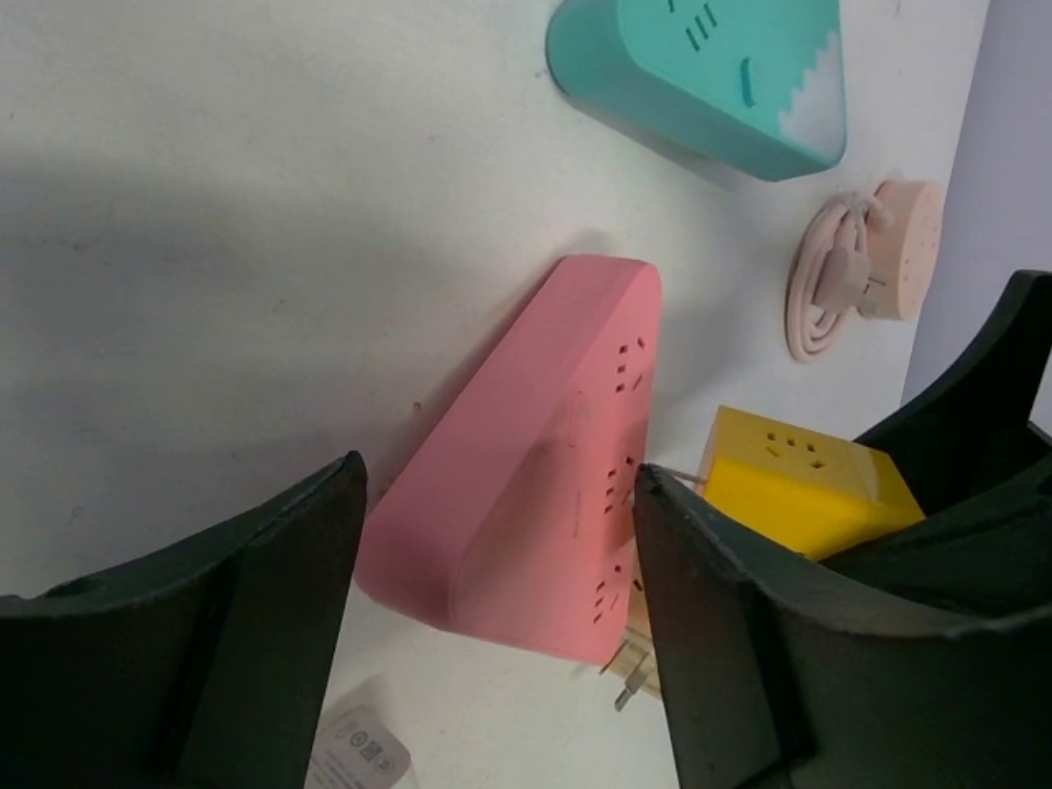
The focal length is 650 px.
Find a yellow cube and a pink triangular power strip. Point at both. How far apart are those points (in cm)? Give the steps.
Yellow cube: at (819, 493), depth ≈ 17.3 cm
Pink triangular power strip: at (498, 541), depth ≈ 16.0 cm
Gap across the image ≈ 8.7 cm
Depth gap = 17.3 − 16.0 = 1.3 cm
Total distance = √(gap across the image² + depth gap²) = √(8.7² + 1.3²) = 8.8 cm
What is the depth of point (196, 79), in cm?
13.1
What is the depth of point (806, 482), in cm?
17.6
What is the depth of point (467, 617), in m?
0.15
